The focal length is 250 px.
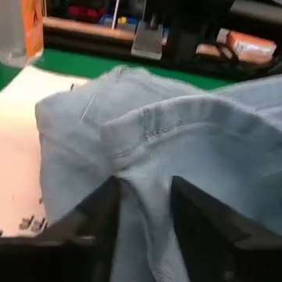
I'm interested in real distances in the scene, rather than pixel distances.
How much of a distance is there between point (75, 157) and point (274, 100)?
5.08 inches

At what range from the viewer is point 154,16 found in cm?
50.8

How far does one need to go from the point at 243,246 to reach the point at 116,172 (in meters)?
0.07

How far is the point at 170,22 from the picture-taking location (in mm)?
405

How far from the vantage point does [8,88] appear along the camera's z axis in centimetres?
29.2

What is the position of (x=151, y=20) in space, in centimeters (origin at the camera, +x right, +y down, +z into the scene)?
(2.0, -24.2, 51.6)

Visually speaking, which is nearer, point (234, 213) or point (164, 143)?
point (234, 213)

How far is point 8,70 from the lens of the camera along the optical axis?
0.33 m

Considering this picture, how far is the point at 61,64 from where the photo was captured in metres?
0.37

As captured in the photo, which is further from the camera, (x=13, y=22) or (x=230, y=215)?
(x=13, y=22)

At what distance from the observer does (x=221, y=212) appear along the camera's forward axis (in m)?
0.07

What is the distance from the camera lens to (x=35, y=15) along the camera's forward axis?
1.103 ft

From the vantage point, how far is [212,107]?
0.13 metres

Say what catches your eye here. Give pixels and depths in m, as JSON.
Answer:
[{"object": "light blue garment", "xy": [144, 169], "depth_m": 0.118}]

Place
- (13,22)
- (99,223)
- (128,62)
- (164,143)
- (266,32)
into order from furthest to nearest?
(266,32) > (128,62) > (13,22) > (164,143) > (99,223)

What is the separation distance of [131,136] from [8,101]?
8.56 inches

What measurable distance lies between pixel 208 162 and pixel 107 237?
3.24 inches

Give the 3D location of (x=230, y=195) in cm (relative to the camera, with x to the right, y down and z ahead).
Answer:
(4.7, 2.9, 14.1)
